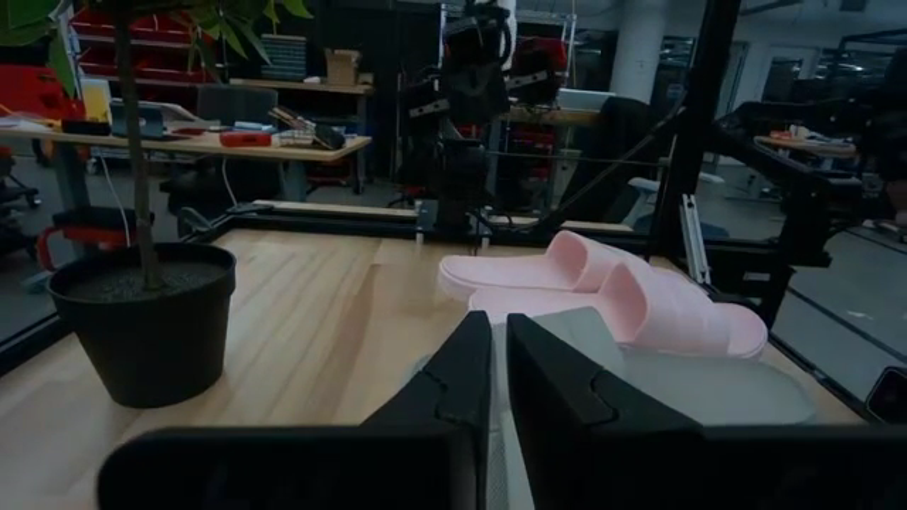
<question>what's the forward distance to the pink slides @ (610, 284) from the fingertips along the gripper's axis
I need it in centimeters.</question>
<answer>28.1 cm</answer>
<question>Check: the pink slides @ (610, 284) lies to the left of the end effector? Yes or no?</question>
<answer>no</answer>
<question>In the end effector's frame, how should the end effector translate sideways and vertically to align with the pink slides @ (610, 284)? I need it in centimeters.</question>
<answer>12.6 cm right and 10.5 cm down</answer>
